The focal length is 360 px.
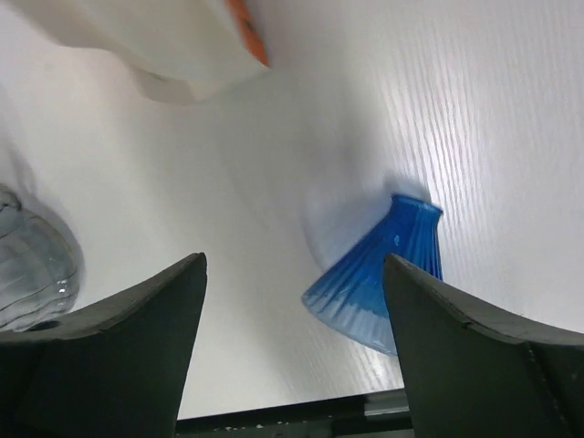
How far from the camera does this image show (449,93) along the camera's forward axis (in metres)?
0.203

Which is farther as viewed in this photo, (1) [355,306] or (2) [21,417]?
(1) [355,306]

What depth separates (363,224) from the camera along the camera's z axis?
24.1 centimetres

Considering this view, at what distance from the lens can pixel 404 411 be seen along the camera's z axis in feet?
0.973

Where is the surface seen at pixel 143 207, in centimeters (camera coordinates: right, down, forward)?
(-11.3, -1.0, 26.3)

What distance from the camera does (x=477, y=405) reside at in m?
0.073

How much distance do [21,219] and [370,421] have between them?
12.63 inches

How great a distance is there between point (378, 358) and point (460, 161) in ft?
0.535

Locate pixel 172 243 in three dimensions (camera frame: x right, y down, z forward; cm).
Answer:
(-9.4, 1.6, 27.1)

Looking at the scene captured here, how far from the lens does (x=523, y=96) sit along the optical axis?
0.198m

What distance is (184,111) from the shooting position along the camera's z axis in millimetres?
231

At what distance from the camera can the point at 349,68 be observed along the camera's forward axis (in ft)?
0.679

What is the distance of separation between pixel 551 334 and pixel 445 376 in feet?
0.091

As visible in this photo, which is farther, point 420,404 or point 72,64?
point 72,64

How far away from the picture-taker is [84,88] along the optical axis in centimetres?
23.6

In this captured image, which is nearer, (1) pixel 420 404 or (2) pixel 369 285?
(1) pixel 420 404

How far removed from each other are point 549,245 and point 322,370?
0.625 feet
